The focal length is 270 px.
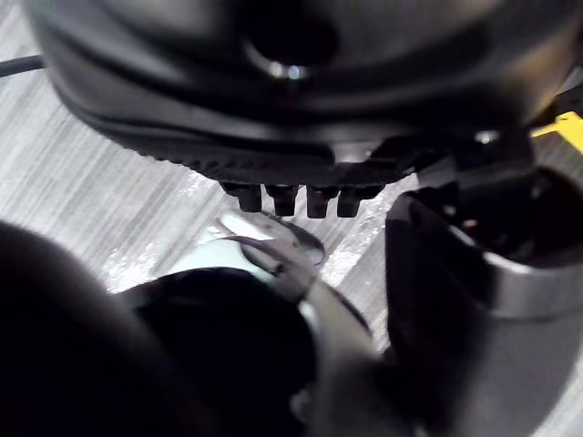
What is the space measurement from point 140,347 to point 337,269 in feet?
1.978

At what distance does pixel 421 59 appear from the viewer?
3.8 centimetres

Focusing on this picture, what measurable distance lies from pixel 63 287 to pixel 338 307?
0.084 metres

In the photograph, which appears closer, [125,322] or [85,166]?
[125,322]

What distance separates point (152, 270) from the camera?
0.682 meters

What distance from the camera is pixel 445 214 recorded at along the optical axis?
0.049 metres

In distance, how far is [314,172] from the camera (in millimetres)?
66

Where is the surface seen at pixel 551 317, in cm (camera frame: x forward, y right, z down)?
(4.4, 4.0, 1.3)

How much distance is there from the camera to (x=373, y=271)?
0.664 m

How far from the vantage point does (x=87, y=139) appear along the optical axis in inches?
25.29

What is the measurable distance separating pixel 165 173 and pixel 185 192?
0.064m

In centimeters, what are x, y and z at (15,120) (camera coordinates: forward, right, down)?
(64.7, -70.4, -27.8)

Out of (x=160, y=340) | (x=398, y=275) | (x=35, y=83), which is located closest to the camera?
(x=398, y=275)

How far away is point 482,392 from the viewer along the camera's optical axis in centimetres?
5.1

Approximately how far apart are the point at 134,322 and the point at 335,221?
0.580 meters

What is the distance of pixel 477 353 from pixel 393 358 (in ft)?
0.110

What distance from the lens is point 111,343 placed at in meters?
0.076

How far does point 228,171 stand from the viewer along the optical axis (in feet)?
0.235

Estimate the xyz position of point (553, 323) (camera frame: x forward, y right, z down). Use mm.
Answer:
(44, 41, 15)

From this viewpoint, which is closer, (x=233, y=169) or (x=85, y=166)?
(x=233, y=169)

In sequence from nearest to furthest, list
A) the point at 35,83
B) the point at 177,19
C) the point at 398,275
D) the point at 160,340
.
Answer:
the point at 177,19
the point at 398,275
the point at 160,340
the point at 35,83

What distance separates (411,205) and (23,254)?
0.106m

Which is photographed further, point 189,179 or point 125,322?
point 189,179
